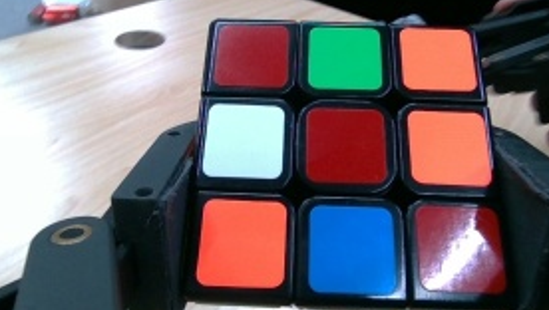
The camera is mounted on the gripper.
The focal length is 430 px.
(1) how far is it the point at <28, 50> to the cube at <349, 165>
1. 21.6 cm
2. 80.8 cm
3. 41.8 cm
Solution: 3.
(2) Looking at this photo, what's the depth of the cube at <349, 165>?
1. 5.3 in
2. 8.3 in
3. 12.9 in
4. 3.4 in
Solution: 4.
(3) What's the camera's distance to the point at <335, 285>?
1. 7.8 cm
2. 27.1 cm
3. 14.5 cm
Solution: 1.
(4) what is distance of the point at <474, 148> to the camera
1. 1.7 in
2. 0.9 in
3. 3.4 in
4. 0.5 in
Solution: 3.
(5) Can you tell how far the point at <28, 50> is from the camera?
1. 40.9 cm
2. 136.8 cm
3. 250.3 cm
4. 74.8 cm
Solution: 1.
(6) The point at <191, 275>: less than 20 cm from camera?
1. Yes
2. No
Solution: 1.
